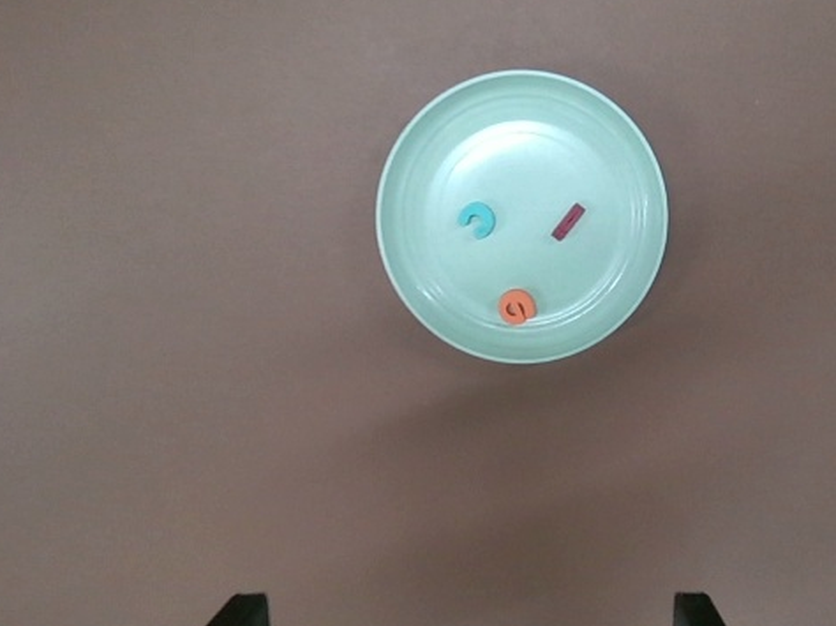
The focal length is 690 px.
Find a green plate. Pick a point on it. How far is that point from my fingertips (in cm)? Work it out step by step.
Where the fingertips would meet: pixel (474, 608), depth ≈ 16.4 cm
Green plate: pixel (529, 138), depth ≈ 46.6 cm
Ahead = object depth - fingertip depth = 46.6 - 16.4 = 30.2 cm
Right of the fingertips ≈ 1.9 cm
Down from the fingertips ≈ -20.6 cm
Straight-line distance = √(ahead² + right² + down²) = √(30.2² + 1.9² + (-20.6)²) = 36.6 cm
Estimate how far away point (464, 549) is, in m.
0.558
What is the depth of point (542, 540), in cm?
55.7
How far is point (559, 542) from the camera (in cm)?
55.7
